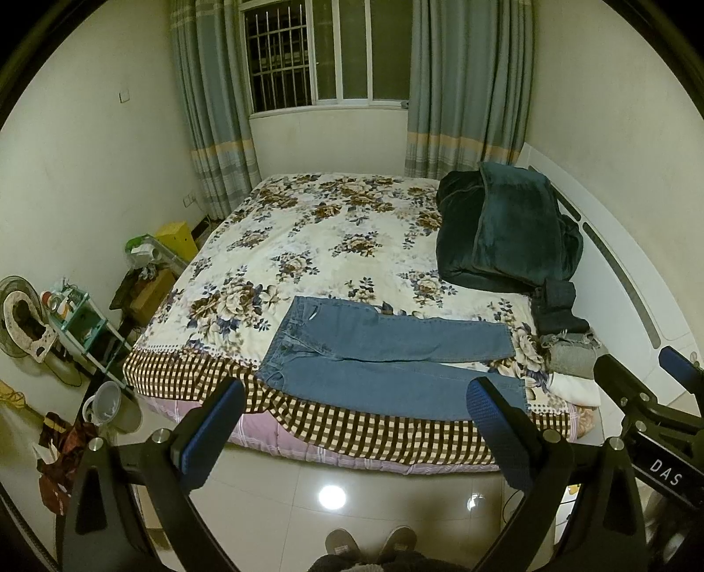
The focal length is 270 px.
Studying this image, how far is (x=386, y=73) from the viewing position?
58.74 inches

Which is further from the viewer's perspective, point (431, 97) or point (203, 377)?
point (431, 97)

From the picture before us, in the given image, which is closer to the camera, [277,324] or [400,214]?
[277,324]

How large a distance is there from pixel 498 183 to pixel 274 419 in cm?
131.4

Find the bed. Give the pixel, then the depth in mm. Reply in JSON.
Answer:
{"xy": [335, 229], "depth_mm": 1354}

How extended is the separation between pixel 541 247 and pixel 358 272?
0.79 meters

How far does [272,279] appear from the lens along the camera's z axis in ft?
3.63

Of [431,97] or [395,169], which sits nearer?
[431,97]

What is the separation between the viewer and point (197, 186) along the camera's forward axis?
2145mm

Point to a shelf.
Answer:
[84, 326]

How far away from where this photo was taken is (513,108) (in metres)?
1.30

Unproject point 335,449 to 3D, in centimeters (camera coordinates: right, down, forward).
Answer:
(-5.2, 42.3, 66.7)

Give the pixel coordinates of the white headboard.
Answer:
[624, 282]

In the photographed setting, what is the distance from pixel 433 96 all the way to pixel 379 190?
32.52 inches

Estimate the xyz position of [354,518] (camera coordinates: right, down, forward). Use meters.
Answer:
(0.001, 0.907, 0.834)

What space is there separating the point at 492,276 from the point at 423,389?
56.5cm

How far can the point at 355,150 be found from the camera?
1911 millimetres

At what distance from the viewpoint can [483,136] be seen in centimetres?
154.6

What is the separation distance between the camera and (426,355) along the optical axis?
2.786ft

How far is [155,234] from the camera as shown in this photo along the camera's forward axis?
1.71 metres

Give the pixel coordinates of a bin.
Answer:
(110, 405)

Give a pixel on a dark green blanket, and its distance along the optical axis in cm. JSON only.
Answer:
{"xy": [501, 229], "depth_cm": 94.8}
